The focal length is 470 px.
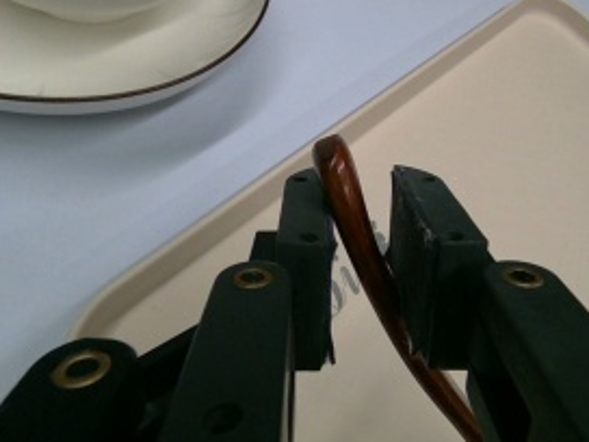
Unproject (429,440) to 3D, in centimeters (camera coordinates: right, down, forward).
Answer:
(4.7, 7.7, 16.2)

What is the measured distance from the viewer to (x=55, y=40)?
193 mm

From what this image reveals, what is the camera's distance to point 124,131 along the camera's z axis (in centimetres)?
19.0

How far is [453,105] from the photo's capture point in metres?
0.244

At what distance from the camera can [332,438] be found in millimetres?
154

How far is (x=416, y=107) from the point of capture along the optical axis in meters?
0.235

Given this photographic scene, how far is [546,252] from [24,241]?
217mm

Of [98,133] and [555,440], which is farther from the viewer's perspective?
[98,133]

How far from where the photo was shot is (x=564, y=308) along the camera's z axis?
0.204ft

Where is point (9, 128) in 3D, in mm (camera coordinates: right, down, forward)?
(-104, -34, 178)

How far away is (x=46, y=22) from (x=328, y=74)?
0.124 metres

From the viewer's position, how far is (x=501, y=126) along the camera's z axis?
0.247m

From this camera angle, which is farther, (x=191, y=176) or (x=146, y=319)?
(x=191, y=176)

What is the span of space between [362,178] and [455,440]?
0.108 meters

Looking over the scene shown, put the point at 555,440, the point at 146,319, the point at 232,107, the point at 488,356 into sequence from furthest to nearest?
the point at 232,107 → the point at 146,319 → the point at 488,356 → the point at 555,440

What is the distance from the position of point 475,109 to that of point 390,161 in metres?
0.072

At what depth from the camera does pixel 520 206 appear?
225 mm
